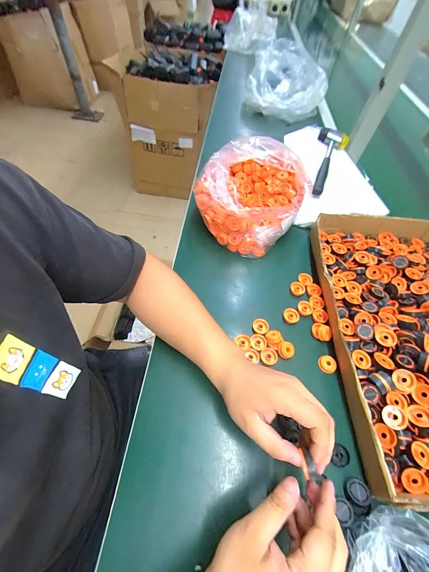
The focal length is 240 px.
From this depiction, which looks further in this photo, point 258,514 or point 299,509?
point 299,509

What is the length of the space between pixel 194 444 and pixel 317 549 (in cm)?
16.3

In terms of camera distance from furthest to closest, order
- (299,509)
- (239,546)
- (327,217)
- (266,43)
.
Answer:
(266,43), (327,217), (299,509), (239,546)

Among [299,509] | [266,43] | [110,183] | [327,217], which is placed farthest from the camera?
[110,183]

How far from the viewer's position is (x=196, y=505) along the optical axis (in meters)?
0.281

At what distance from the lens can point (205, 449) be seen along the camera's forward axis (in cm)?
31.2

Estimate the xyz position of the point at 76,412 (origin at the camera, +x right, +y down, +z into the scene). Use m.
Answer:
(-0.178, 0.163, 0.313)

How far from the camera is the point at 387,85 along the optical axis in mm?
512

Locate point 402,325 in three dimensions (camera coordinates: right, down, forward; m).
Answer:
(0.286, 0.061, 0.368)

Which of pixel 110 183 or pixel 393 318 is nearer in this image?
pixel 393 318

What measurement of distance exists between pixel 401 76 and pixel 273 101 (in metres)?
0.411

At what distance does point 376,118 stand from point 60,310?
76.9 cm

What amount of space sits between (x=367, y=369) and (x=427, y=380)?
2.75 inches

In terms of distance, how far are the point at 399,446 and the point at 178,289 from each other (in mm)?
353

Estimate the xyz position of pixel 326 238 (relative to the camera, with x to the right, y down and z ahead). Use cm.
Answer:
(23.7, -10.1, 51.0)

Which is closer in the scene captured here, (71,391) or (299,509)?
(299,509)

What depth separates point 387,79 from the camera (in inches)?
19.74

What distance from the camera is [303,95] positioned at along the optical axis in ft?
2.626

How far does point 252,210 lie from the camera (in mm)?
461

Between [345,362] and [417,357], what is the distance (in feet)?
0.291

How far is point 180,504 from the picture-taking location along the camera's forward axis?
11.07 inches

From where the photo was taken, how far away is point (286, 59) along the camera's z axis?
0.964 metres

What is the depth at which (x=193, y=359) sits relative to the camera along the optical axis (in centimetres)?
33.8
